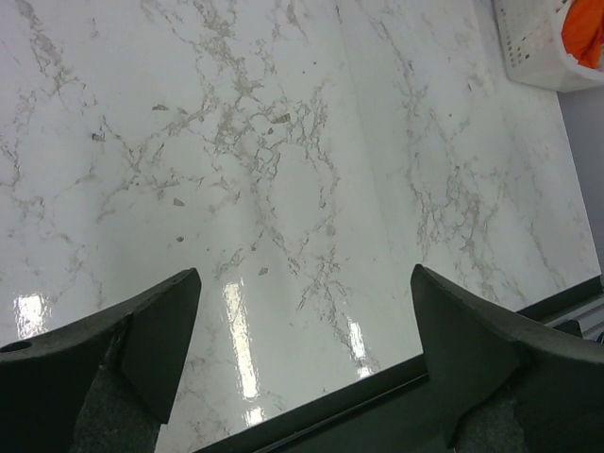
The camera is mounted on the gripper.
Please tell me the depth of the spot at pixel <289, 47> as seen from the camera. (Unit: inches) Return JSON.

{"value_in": 16.9}

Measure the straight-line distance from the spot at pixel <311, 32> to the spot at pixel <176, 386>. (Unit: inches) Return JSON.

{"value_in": 17.4}

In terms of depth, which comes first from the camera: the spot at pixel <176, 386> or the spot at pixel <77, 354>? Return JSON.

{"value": "spot at pixel <77, 354>"}

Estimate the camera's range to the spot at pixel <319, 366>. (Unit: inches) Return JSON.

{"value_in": 15.2}

